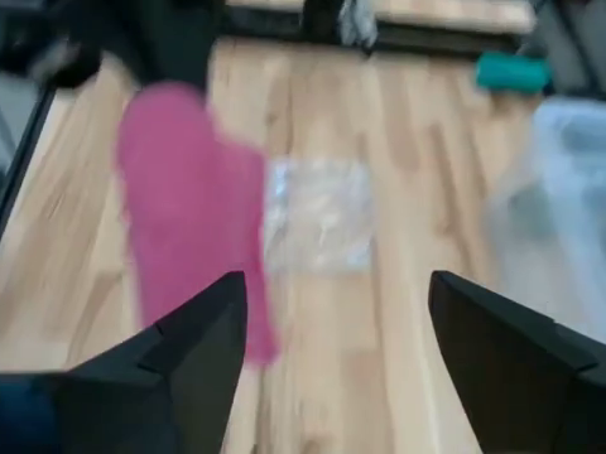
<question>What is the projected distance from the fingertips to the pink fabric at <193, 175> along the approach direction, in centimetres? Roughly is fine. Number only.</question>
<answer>7</answer>
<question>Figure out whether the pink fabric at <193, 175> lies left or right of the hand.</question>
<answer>left</answer>
